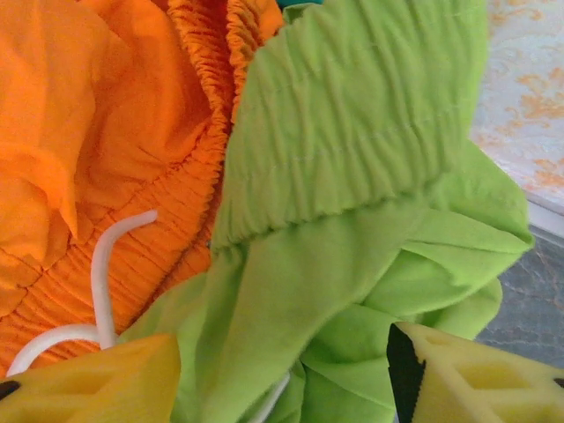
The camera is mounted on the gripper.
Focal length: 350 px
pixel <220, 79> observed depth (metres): 0.140
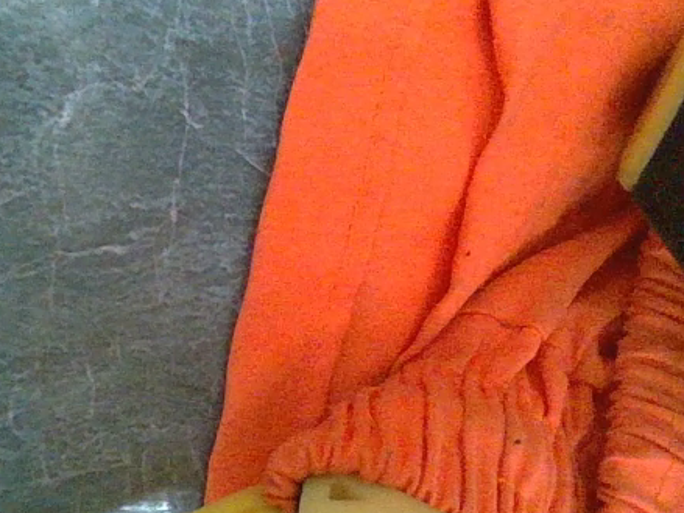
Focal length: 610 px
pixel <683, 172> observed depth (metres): 0.099
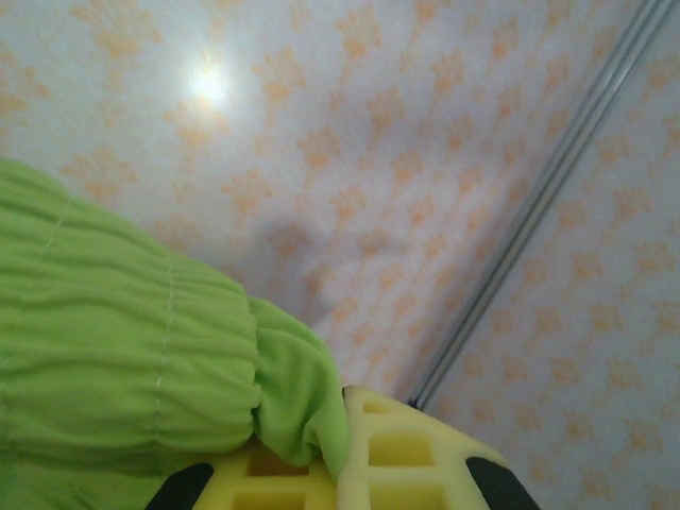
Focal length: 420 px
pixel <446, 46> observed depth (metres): 0.490
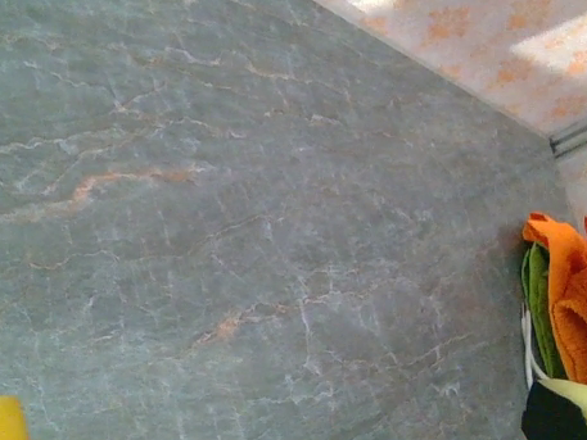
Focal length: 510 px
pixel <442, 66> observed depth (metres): 0.636
